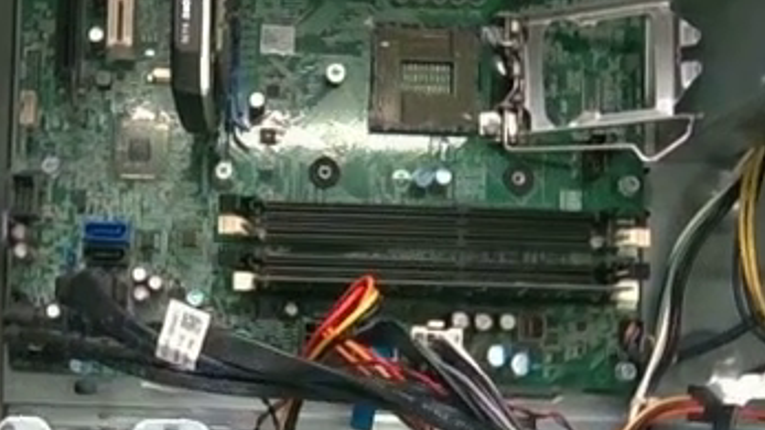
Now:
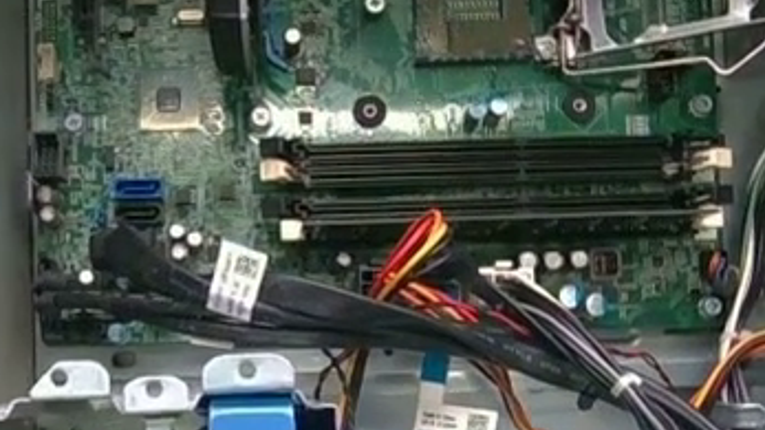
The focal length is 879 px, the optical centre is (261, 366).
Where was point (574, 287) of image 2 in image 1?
[502, 347]
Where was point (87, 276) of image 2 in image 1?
[54, 310]
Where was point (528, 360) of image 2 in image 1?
[444, 419]
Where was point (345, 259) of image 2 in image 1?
[292, 308]
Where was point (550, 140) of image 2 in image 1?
[488, 209]
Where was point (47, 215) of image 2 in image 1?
[20, 251]
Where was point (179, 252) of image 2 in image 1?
[141, 294]
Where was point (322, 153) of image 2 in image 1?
[278, 209]
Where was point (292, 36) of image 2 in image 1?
[256, 100]
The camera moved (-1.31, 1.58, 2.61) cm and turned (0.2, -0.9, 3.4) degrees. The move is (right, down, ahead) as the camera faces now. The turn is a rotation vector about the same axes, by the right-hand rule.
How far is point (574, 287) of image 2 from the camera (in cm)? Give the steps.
In image 1: (502, 347)
Lens distortion: small
Without the rotation = (502, 347) rotated by (-0.2, 0.9, -3.4) degrees = (515, 335)
Disparity in x = 515 - 574 = -59 px
Pixels from centre = 515 - 261 = 254 px
Depth = (focal length · move right - pixels from centre · move ahead) / disparity = (879 · (-1.31) - 254 · 2.61) / (-59) = (-1151.49 - 662.94) / (-59) = -1814.43 / (-59) = 30.8 cm
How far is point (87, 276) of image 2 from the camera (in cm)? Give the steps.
In image 1: (54, 310)
Lens distortion: small
Without the rotation = (54, 310) rotated by (-0.2, 0.9, -3.4) degrees = (66, 325)
Disparity in y = 325 - 276 = 49 px
Pixels from centre = 325 - 366 = -41 px
Depth = (focal length · move down - pixels from centre · move ahead) / disparity = (879 · 1.58 - (-41) · 2.61) / 49 = (1388.82 - (-107.01)) / 49 = 1495.83 / 49 = 30.5 cm
